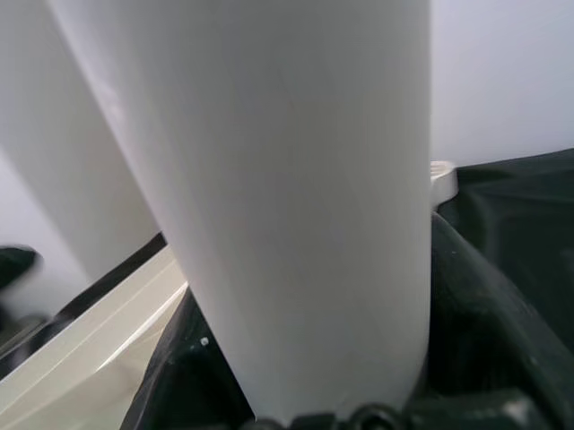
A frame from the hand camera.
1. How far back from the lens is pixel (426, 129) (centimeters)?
6.1cm.
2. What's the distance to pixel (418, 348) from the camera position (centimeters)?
6.1cm.
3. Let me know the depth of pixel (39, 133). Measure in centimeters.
78.4cm.
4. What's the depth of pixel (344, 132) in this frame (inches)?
2.0in.
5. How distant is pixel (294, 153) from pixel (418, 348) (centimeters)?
4.0cm.
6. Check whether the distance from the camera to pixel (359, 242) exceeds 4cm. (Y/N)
Y.
